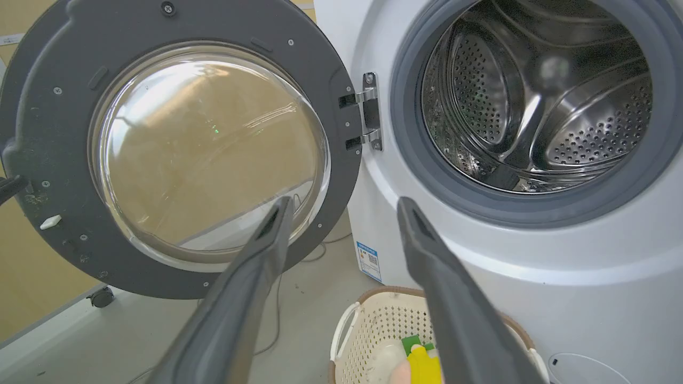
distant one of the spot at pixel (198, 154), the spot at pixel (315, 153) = The spot at pixel (315, 153)
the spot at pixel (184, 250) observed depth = 368 mm
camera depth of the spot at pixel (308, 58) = 372 mm
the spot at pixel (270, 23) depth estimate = 334 mm
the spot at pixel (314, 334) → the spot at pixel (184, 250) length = 406 mm
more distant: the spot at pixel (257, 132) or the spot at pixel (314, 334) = The spot at pixel (314, 334)
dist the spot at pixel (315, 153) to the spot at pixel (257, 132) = 89 mm
